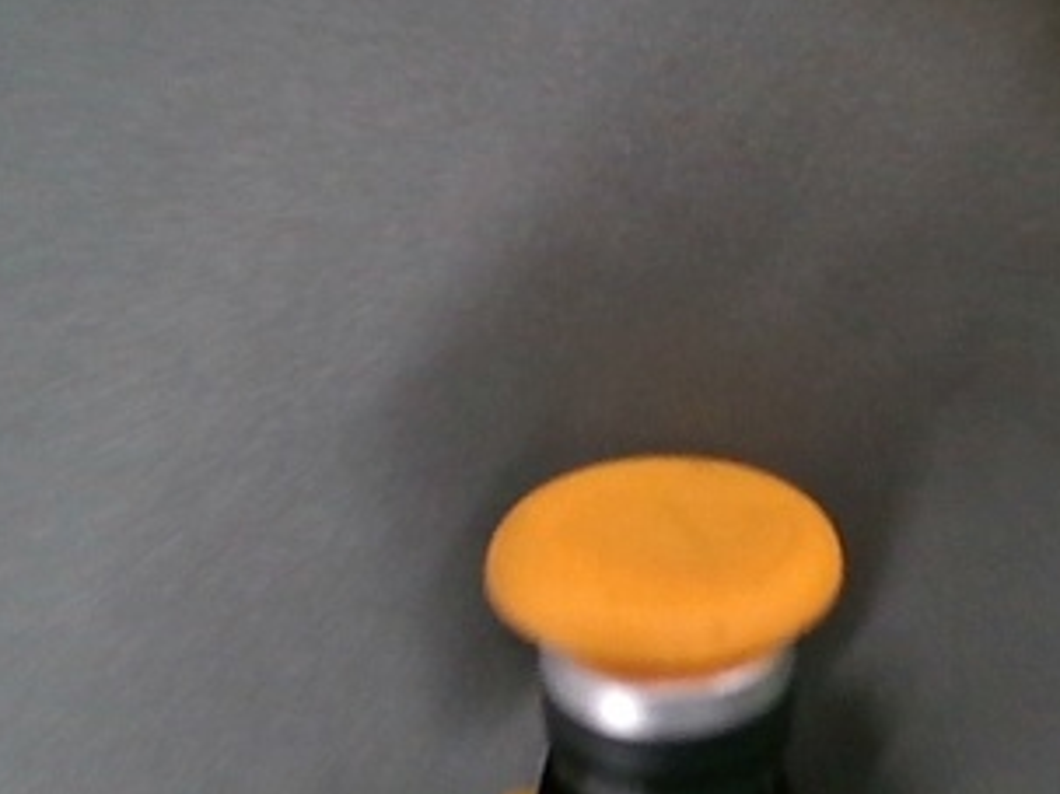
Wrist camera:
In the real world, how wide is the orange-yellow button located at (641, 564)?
3.9 cm.
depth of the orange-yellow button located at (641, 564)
14.4 cm.
